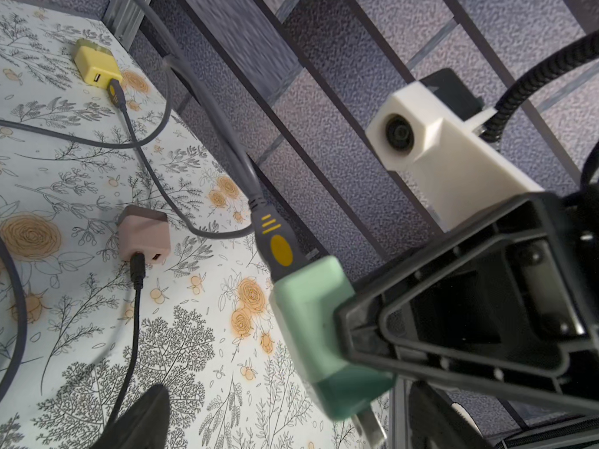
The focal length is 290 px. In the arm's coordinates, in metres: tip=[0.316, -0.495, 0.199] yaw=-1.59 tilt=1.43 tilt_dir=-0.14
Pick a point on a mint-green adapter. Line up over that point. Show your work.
Mint-green adapter: at (315, 331)
Where the gripper would land: (285, 394)
Offset right in the picture ≈ -0.003 m
Offset up in the picture ≈ 0.011 m
Picture right, in the arm's axes = (cos(yaw), sin(yaw)) = (cos(-1.59), sin(-1.59)) = (-0.019, -1.000)
Picture up, in the arm's axes = (-sin(yaw), cos(yaw)) = (1.000, -0.019)
Move = offset right × picture right + offset up × picture up = -0.003 × (-0.019, -1.000) + 0.011 × (1.000, -0.019) = (0.011, 0.003) m
Target = tip + move = (0.316, -0.495) + (0.011, 0.003) = (0.327, -0.492) m
Length of the move = √(0.011² + 0.003²) = 0.011 m
Lined up to begin with (within 0.02 m)? 0.011 < 0.02, so yes
